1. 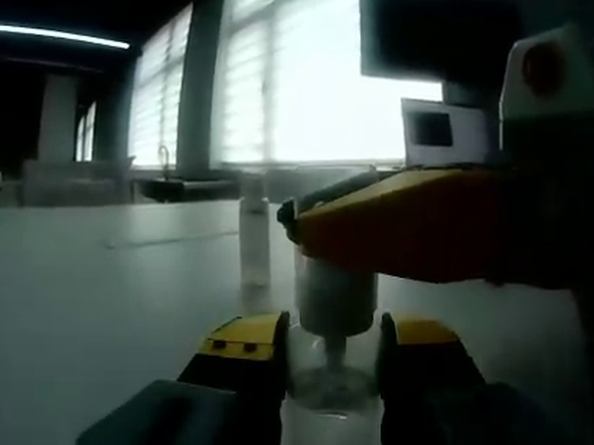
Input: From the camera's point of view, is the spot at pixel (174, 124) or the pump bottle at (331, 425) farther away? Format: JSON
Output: {"value": "spot at pixel (174, 124)"}
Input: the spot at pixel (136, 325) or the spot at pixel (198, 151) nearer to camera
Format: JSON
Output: {"value": "spot at pixel (136, 325)"}
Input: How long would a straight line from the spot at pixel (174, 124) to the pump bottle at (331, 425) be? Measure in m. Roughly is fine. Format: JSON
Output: {"value_m": 3.1}
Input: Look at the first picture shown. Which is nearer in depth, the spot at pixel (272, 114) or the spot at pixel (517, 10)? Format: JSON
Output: {"value": "spot at pixel (517, 10)"}
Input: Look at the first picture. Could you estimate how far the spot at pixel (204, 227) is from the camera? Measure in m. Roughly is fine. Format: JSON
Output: {"value_m": 0.6}
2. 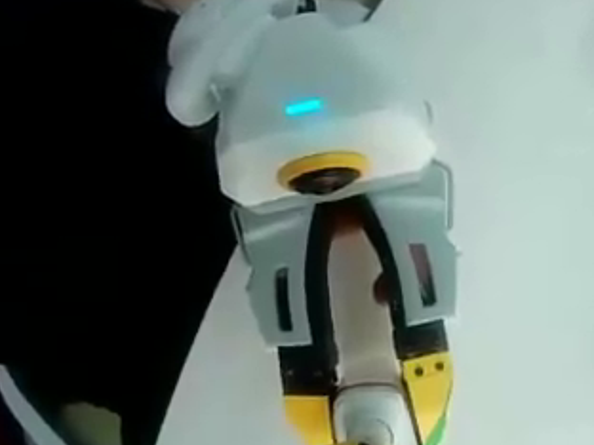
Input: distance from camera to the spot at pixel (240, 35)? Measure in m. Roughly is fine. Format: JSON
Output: {"value_m": 0.1}
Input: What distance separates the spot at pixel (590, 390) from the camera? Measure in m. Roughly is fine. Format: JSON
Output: {"value_m": 0.2}
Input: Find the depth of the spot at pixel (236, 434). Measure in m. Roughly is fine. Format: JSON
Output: {"value_m": 0.2}
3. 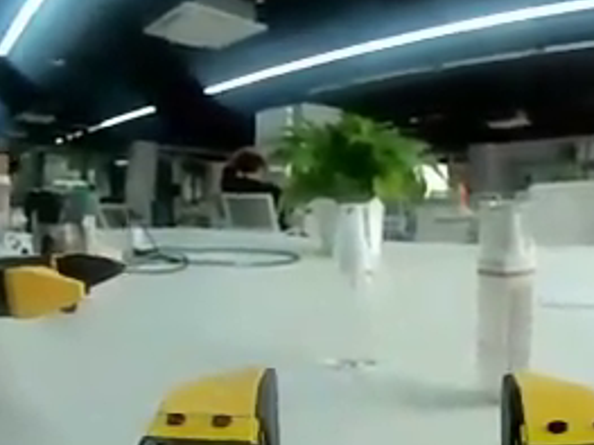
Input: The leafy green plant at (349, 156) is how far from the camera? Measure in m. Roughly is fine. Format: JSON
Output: {"value_m": 1.0}
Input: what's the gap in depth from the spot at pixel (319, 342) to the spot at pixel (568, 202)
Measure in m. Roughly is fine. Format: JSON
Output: {"value_m": 0.7}
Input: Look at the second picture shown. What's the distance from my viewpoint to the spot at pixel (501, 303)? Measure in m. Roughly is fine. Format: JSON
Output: {"value_m": 0.2}
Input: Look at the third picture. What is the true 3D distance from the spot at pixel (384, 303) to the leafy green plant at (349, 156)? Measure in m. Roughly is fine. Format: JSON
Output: {"value_m": 0.5}
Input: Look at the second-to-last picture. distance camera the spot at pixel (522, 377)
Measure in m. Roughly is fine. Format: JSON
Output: {"value_m": 0.2}
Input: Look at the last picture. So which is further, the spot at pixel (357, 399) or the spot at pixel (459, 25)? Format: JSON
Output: {"value": "spot at pixel (459, 25)"}
